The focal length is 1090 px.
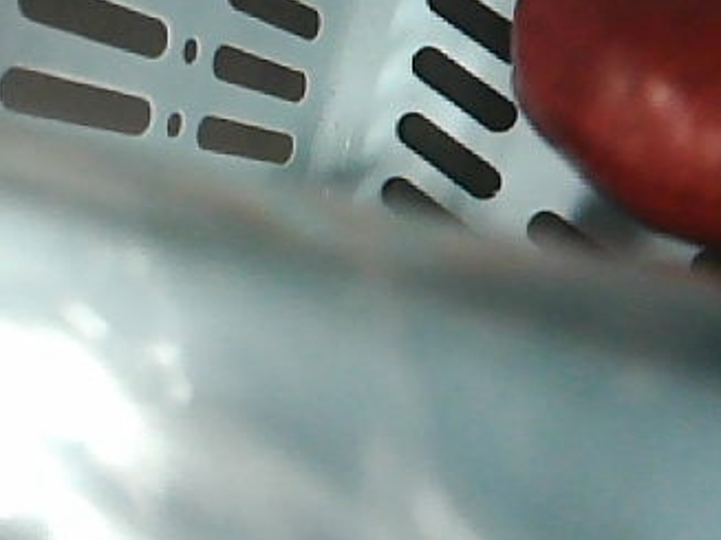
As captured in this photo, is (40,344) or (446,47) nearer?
(40,344)

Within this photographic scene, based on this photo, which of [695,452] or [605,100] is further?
[605,100]

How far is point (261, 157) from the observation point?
0.276 metres

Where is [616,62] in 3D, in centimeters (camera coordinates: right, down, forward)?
(5.1, -4.1, 21.9)

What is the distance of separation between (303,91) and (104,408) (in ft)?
0.736

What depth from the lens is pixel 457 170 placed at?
0.291 m

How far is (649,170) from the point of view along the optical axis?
0.219 m

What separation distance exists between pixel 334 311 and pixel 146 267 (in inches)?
0.62

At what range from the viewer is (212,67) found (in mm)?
242

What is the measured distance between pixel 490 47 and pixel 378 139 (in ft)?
0.126

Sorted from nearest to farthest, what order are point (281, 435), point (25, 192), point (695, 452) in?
point (25, 192) → point (281, 435) → point (695, 452)

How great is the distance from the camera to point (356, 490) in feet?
0.196

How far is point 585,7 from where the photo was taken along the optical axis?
0.224 meters

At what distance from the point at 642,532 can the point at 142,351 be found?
64mm

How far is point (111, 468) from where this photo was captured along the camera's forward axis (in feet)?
0.243

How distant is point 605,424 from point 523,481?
2.52 inches

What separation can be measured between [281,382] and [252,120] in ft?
0.625

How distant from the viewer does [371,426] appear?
0.077 meters

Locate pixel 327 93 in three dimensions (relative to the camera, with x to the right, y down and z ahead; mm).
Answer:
(-9, -47, 290)

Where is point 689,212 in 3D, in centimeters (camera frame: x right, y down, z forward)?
(6.5, -1.1, 22.0)

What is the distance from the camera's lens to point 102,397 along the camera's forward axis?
63 millimetres

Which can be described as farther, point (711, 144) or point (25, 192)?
point (711, 144)

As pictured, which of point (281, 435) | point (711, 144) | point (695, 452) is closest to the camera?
point (281, 435)
